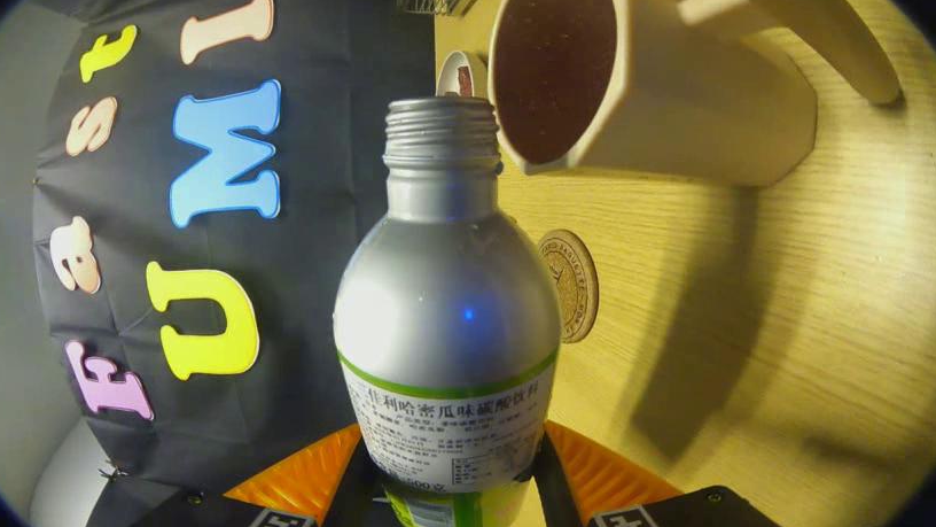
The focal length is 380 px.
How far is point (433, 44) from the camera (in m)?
0.685
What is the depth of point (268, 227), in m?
0.706
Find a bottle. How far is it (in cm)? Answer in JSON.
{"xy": [446, 309], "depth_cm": 7.8}
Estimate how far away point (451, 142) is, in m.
0.077
